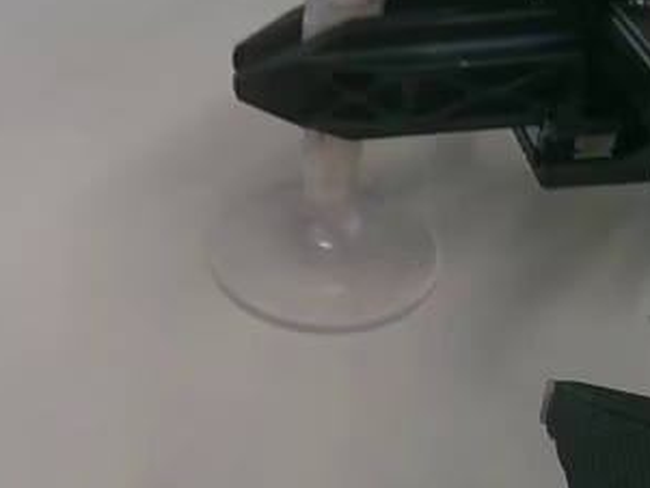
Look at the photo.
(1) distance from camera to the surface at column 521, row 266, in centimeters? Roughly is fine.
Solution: About 26 centimeters from the camera.
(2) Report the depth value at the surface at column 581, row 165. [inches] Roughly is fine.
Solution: It's about 8 inches away.
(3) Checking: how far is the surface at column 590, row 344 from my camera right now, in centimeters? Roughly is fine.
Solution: Somewhere near 24 centimeters.
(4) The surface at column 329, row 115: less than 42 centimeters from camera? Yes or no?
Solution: yes
